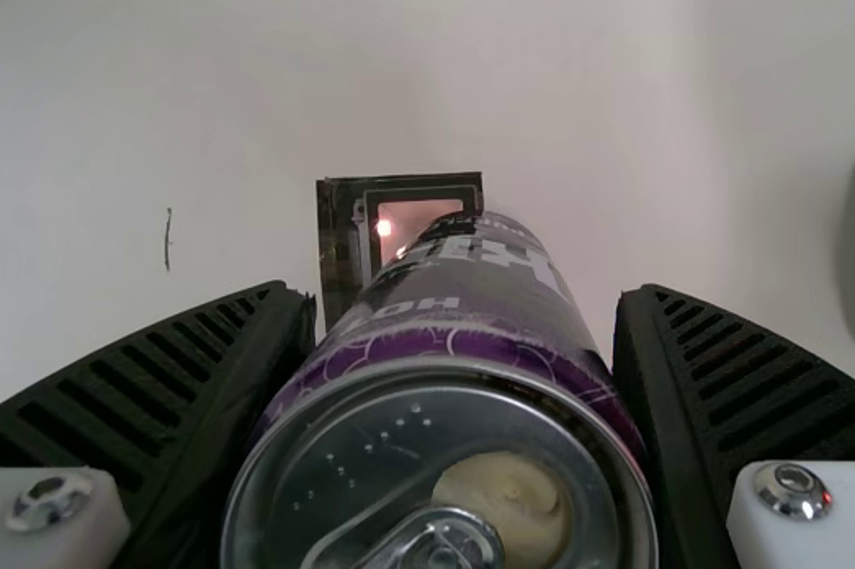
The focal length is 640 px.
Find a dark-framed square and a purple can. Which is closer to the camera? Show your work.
Dark-framed square: at (414, 215), depth ≈ 22.7 cm
Purple can: at (443, 427), depth ≈ 8.3 cm
Depths: 8.3 < 22.7
Answer: purple can
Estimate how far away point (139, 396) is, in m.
0.09
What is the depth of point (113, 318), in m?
0.23
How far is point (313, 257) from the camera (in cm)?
23.0
